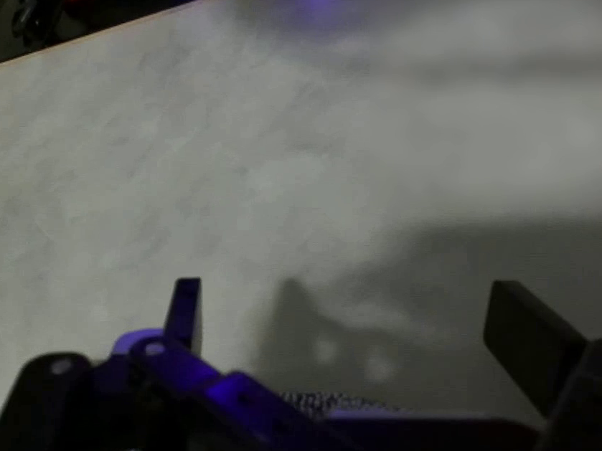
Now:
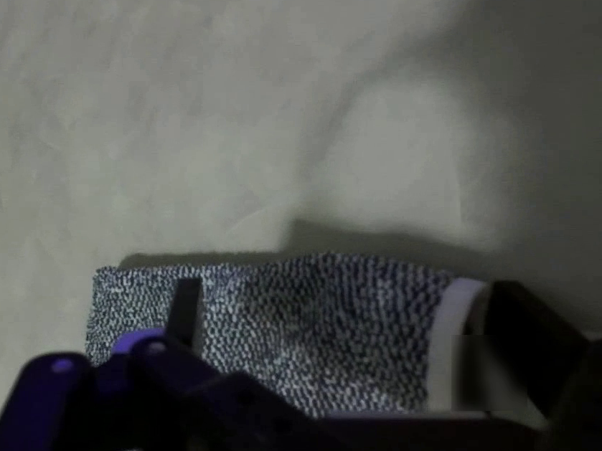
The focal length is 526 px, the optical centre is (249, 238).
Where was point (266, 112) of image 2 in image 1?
[277, 271]
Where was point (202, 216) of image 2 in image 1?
hidden
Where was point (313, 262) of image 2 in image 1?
hidden
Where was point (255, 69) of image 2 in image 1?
[276, 228]
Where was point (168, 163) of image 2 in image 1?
[163, 288]
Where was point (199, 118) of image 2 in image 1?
[207, 255]
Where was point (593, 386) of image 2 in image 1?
on the gripper
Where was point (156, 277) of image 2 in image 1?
hidden
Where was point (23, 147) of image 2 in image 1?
[13, 223]
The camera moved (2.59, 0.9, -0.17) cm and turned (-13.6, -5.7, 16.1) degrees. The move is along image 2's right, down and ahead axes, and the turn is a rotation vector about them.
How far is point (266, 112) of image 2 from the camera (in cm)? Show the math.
Match in image 1: (277, 271)
Lens distortion: small
Corrected for the turn = (277, 271) rotated by (13.6, 5.7, -16.1) degrees = (321, 130)
Parallax in x = 321 - 266 = 55 px
Pixels from centre = 321 - 249 = 72 px
Depth = (focal length * move right - pixels from centre * move ahead) / parallax = (526 * 2.59 - 72 * (-0.17)) / 55 = (1362.34 - (-12.24)) / 55 = 1374.58 / 55 = 25.0 cm
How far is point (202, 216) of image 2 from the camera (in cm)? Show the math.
Match in image 1: hidden, so can't triangulate
Depth ~ 26.4 cm
